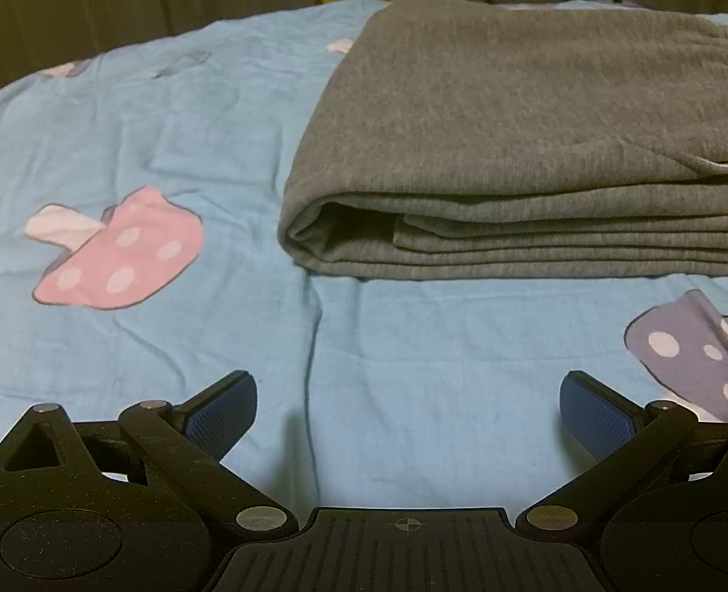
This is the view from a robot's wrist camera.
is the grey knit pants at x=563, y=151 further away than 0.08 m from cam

Yes

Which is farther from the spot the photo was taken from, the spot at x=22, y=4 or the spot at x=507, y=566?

The spot at x=22, y=4

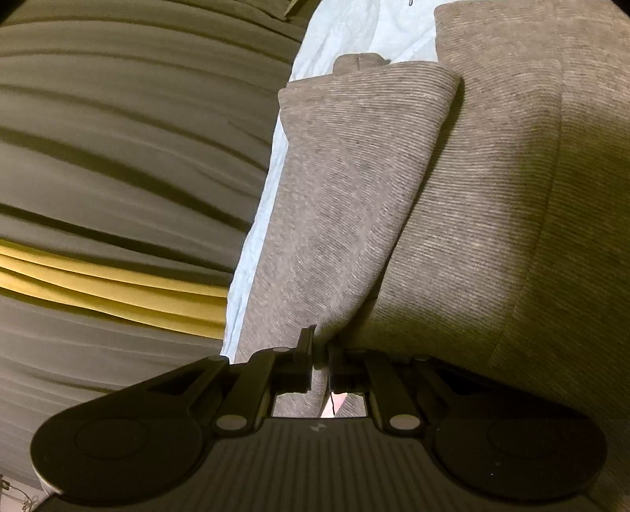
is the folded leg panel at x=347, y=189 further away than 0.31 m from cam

No

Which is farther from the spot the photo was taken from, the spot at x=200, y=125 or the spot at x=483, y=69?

The spot at x=200, y=125

